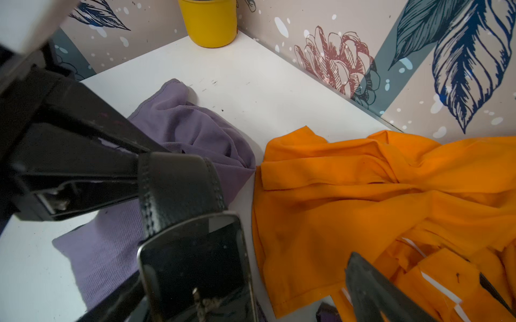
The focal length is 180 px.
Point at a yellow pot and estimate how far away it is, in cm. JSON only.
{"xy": [208, 16], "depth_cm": 48.1}
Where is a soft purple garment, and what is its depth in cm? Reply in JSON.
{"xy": [199, 134], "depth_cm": 32.3}
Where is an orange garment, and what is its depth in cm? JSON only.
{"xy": [384, 193], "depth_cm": 28.1}
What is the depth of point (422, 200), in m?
0.251
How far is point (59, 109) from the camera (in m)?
0.084
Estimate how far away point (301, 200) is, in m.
0.306
